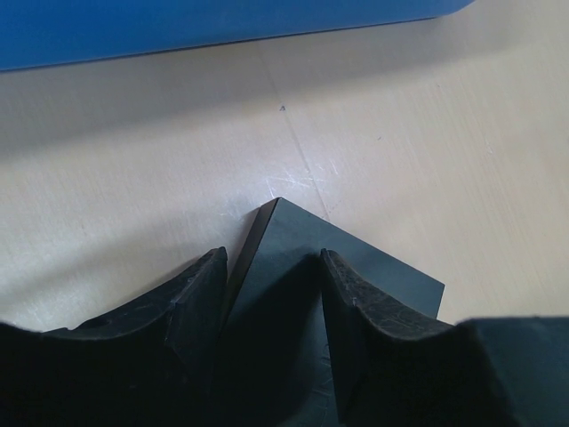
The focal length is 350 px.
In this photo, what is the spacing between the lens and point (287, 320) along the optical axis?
5.35 inches

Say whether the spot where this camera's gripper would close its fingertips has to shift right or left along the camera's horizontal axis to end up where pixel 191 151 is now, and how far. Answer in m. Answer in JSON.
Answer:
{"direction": "left", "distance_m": 0.037}

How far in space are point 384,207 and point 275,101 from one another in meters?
0.08

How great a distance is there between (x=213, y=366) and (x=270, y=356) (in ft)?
0.07

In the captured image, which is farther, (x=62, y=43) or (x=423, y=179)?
(x=423, y=179)

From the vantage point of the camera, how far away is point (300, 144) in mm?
178

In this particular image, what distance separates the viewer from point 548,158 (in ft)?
0.85

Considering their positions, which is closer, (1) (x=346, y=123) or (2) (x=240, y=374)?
(2) (x=240, y=374)

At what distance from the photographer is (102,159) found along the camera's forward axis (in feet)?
0.47

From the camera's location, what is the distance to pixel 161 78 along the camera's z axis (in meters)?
0.15

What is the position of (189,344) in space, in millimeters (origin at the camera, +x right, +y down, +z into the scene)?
(-26, 34, 93)

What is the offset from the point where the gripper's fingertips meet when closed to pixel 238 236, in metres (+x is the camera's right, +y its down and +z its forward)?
(-0.016, -0.008, 0.011)

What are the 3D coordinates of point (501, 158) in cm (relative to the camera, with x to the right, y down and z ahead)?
(14.9, -4.1, 23.8)

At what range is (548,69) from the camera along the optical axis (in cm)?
27.4

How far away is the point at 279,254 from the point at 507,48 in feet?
0.82

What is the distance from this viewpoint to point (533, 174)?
250 millimetres

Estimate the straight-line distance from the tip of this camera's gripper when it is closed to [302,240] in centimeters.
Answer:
1.5

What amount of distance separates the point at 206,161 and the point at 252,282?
0.201ft

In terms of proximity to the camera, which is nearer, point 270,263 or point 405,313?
point 405,313

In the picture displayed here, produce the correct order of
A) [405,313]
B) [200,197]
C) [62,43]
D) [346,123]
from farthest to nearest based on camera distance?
1. [346,123]
2. [200,197]
3. [62,43]
4. [405,313]

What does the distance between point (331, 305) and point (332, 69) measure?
0.444ft

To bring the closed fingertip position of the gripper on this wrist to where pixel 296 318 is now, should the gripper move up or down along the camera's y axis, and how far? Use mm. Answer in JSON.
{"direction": "down", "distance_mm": 23}

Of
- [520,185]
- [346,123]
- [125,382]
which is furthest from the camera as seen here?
[520,185]

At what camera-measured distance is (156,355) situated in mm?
70

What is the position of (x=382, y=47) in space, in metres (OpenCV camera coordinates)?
(0.058, -0.103, 0.209)

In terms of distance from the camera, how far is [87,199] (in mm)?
139

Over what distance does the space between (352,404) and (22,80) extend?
0.16 metres
